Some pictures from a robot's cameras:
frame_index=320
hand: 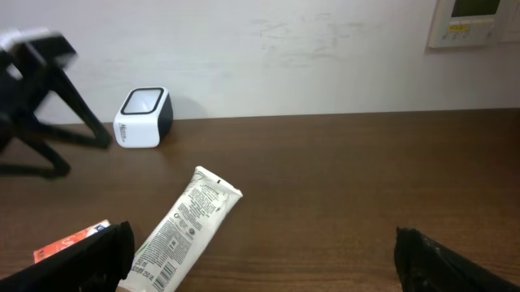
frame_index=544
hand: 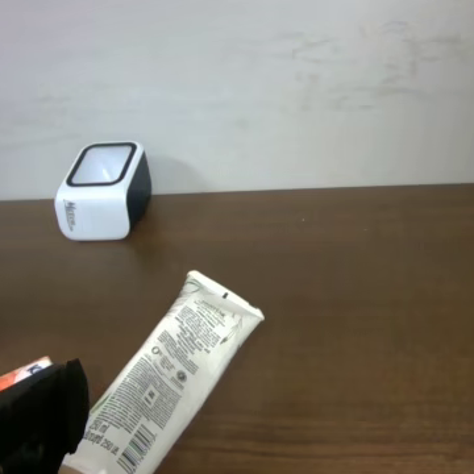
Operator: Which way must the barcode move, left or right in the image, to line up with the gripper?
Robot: right
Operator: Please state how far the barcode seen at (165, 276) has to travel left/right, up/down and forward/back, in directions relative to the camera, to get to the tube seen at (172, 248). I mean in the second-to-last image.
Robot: 0.1 centimeters right, 1.8 centimeters up and 2.0 centimeters forward
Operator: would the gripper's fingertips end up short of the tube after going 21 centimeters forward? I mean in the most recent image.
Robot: no
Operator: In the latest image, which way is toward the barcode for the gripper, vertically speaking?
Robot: down
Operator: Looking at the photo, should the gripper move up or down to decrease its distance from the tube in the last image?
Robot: down
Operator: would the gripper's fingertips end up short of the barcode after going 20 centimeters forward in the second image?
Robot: no
